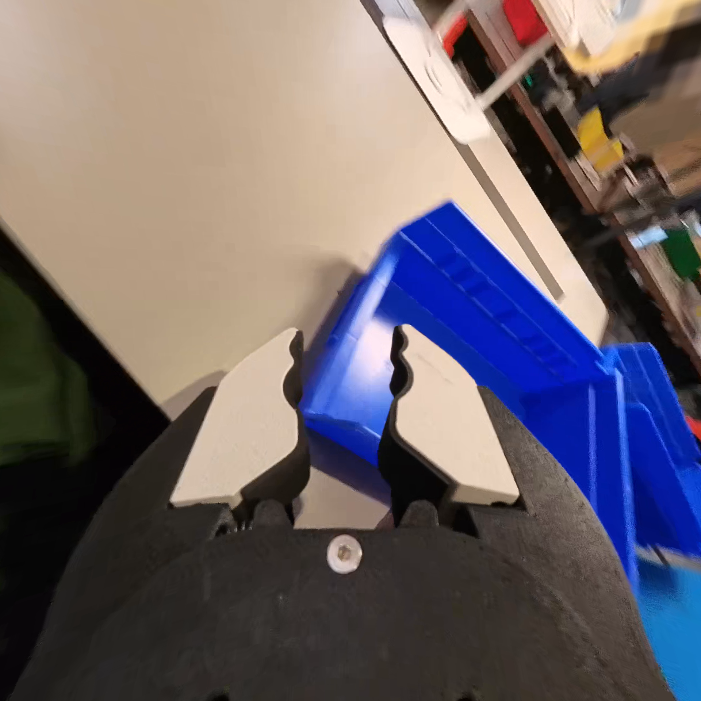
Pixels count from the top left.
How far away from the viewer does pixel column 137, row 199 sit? 22.0 cm
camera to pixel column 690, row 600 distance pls 46.6 cm
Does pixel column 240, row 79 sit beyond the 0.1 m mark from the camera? yes
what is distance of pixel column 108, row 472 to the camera 26.4 cm
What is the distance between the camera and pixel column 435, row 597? 4.5 cm
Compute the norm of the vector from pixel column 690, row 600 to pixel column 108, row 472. 83.3 cm
